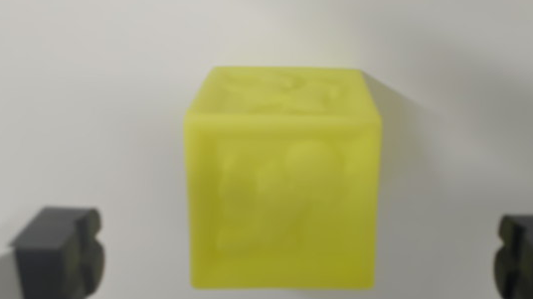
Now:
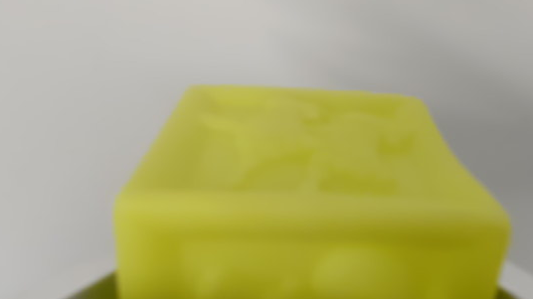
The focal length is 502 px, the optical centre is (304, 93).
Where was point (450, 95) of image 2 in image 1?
[470, 149]
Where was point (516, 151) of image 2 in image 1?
out of view
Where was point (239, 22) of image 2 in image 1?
[202, 74]
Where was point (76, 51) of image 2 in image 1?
[2, 119]
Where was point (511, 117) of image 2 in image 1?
out of view
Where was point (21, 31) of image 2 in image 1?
out of view
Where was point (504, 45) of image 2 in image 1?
out of view
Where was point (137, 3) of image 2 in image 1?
[73, 58]
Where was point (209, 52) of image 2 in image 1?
[167, 112]
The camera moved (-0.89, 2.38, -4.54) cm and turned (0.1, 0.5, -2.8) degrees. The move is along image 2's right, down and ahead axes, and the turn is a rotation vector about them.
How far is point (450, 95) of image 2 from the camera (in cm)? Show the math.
Match in image 1: (470, 149)
Lens distortion: small
With the camera's turn undone = (470, 149) rotated by (-0.1, -0.5, 2.8) degrees = (462, 158)
Parallax in y = 158 − 95 = 63 px
Pixels from centre = 158 − 93 = 65 px
Depth = (focal length × move down − pixels from centre × move ahead) ÷ parallax = (502 × 2.38 − 65 × (-4.54)) ÷ 63 = (1194.76 − (-295.1)) ÷ 63 = 1489.86 ÷ 63 = 23.6 cm
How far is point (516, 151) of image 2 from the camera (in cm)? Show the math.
Match in image 1: out of view, so can't triangulate
Depth ≈ 24.8 cm
